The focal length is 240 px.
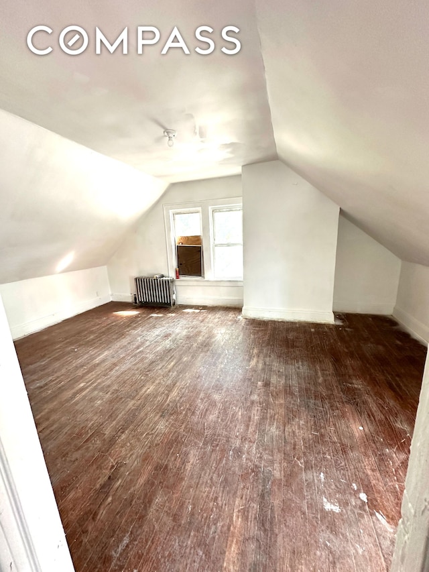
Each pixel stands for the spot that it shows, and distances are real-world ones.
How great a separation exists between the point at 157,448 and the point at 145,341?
5.94ft

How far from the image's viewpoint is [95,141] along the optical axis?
96.0 inches

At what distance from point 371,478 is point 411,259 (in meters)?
2.93

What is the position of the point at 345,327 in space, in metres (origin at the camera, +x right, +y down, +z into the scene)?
(1.94, 0.61, 3.51)

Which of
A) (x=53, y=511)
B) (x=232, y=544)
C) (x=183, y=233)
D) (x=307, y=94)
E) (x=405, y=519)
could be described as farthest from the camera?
(x=183, y=233)

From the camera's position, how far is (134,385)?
2.32 metres

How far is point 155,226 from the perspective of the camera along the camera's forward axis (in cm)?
490

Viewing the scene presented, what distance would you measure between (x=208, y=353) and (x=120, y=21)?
109 inches

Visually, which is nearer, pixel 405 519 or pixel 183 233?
pixel 405 519

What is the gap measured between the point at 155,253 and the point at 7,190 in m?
2.85

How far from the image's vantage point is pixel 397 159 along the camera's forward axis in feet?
4.30

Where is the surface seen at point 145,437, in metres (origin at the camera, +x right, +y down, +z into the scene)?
(-0.49, 1.08, 1.70)

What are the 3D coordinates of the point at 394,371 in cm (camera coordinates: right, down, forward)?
(181, 86, 239)

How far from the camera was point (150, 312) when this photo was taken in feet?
15.1

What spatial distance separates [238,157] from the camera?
3240 millimetres

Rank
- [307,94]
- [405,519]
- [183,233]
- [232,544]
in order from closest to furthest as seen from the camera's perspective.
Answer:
[405,519], [232,544], [307,94], [183,233]

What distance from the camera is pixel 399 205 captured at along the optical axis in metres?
1.86

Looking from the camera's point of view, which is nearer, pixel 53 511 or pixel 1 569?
pixel 1 569

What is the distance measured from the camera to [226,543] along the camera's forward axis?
1.10 m

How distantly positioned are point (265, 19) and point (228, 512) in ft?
7.74

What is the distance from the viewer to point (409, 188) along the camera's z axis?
1.50 m

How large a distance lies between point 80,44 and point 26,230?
2.31m

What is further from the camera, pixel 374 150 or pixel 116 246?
pixel 116 246
